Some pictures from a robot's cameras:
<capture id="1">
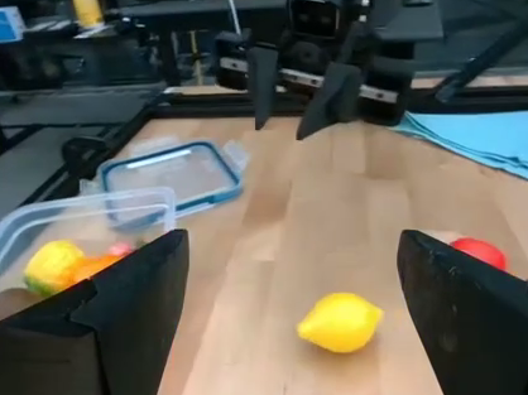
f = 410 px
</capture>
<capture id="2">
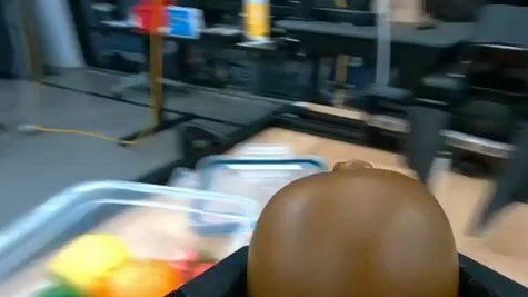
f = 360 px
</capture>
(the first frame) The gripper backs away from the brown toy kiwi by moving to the right.
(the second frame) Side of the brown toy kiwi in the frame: right.
